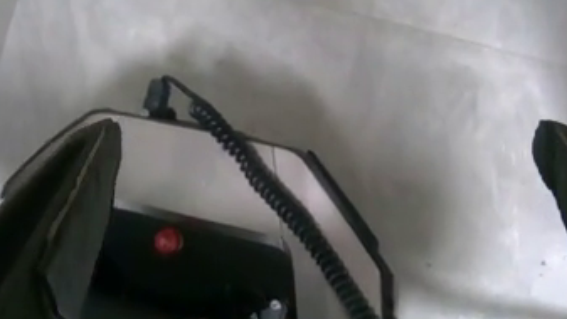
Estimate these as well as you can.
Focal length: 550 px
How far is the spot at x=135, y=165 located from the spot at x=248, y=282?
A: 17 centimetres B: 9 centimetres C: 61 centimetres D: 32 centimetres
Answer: A
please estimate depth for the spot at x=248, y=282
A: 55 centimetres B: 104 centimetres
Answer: A
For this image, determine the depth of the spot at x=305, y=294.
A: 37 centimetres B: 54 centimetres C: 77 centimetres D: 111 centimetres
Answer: B
